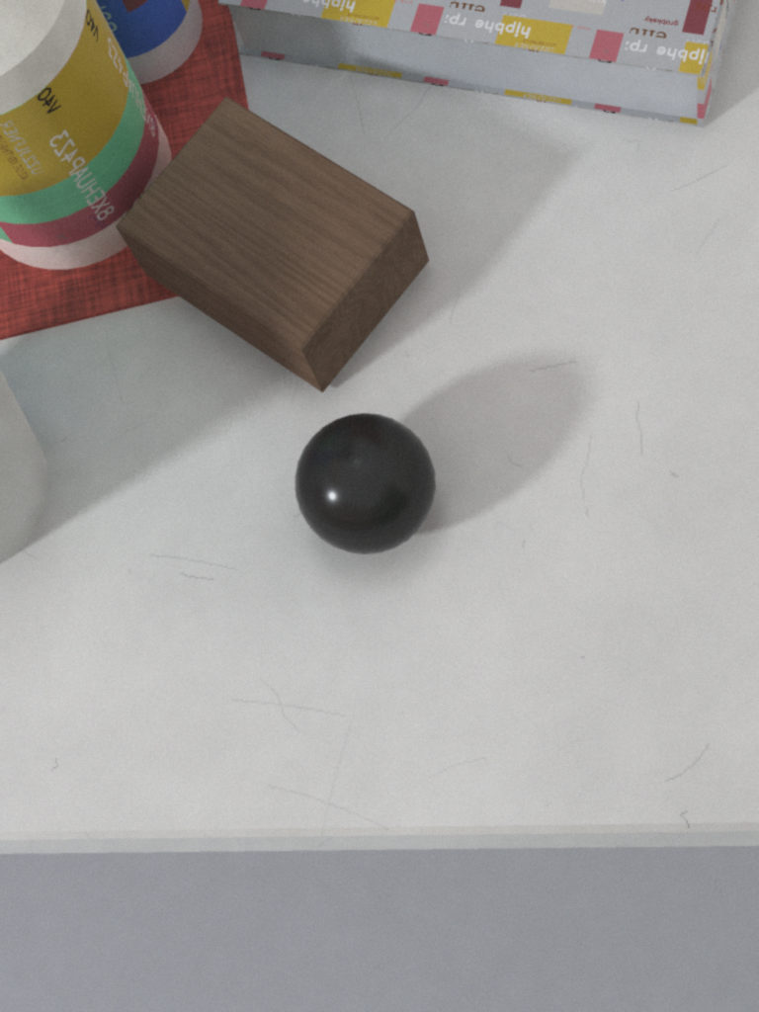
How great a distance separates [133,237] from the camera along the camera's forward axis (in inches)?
20.56

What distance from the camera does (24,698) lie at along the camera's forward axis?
1.687 ft

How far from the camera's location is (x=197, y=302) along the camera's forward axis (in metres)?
0.539

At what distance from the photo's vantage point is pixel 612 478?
50.7 centimetres

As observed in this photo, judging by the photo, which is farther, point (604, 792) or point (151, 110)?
point (151, 110)

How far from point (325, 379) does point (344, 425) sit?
0.135 feet

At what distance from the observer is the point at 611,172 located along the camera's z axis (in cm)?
54.1

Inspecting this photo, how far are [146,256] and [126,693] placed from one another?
0.430ft

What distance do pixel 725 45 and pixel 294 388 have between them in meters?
0.173

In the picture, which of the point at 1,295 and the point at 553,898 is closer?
the point at 1,295

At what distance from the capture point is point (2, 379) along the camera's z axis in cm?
48.7

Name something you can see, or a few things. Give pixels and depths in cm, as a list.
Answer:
- ball [365,483]: 47.8 cm

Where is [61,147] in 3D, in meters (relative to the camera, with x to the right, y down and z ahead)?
(-0.091, -0.102, 0.503)

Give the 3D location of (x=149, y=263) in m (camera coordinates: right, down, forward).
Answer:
(-0.070, -0.074, 0.536)

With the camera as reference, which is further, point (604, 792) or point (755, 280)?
point (755, 280)

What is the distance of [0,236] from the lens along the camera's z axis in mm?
548

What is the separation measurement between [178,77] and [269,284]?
10.9cm

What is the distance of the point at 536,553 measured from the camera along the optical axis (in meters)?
0.503
